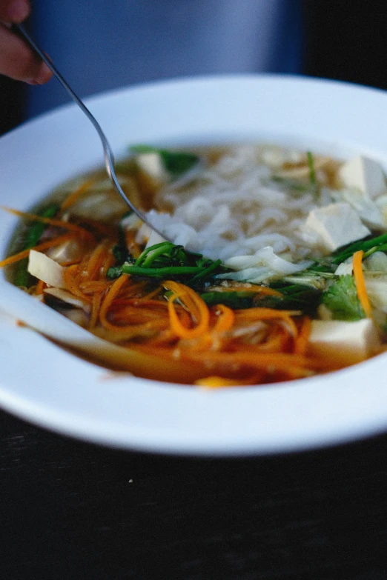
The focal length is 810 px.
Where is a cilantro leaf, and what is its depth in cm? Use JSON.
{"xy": [170, 159], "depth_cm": 50.6}
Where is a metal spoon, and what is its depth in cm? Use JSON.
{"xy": [96, 124], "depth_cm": 43.1}
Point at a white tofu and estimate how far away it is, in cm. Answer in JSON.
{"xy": [344, 341], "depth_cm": 35.5}
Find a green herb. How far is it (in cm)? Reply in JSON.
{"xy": [170, 265], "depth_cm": 41.0}
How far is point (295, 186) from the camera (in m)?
0.502
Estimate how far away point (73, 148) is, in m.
0.478
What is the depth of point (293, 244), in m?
0.442
